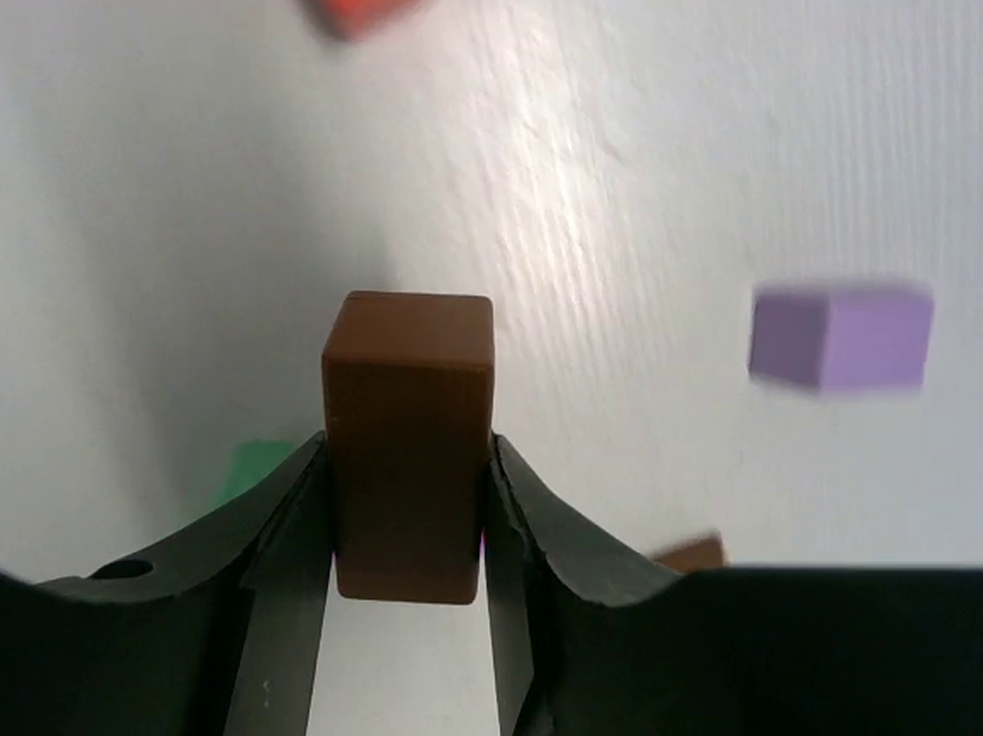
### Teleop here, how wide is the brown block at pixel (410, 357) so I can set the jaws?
0.030 m.

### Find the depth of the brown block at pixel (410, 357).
0.116 m.

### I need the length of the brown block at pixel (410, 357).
0.065 m.

